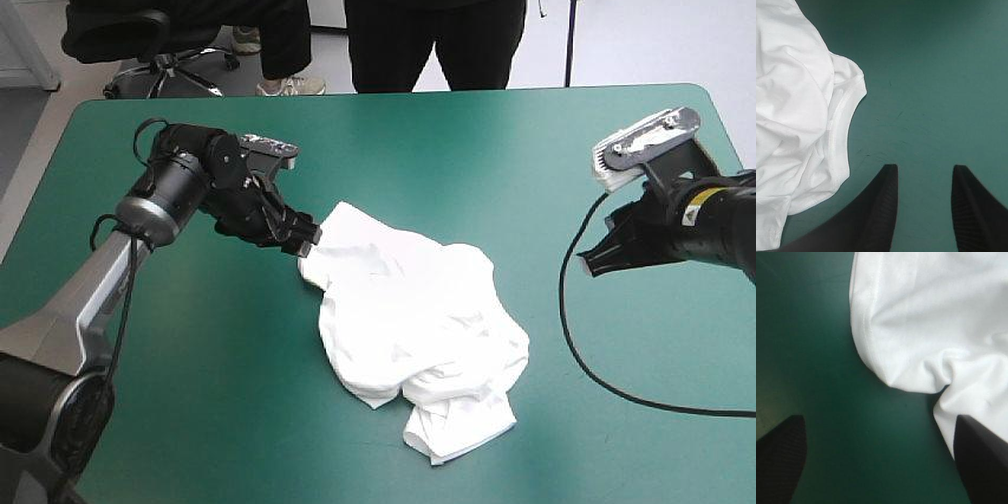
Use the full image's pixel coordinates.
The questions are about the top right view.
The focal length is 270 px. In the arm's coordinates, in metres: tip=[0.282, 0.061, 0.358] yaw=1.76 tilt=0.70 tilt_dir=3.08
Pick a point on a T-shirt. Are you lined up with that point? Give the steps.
T-shirt: pixel (793, 104)
Spot straight below the gripper: (880, 194)
Offset right in the image ≈ -0.121 m
Offset up in the image ≈ 0.107 m
Image right, in the arm's axes = (cos(yaw), sin(yaw)) = (cos(1.76), sin(1.76)) = (-0.188, 0.982)
Image up, in the arm's axes = (-sin(yaw), cos(yaw)) = (-0.982, -0.188)
Move = offset right * image right + offset up * image up = -0.121 * (-0.188, 0.982) + 0.107 * (-0.982, -0.188) = (-0.082, -0.139) m
New position = tip + move = (0.282, 0.061) + (-0.082, -0.139) = (0.200, -0.078) m
Distance to move = sqrt((-0.082)^2 + (-0.139)^2) = 0.161 m
Lined up (within 0.02 m)? 0.161 >= 0.02, so no
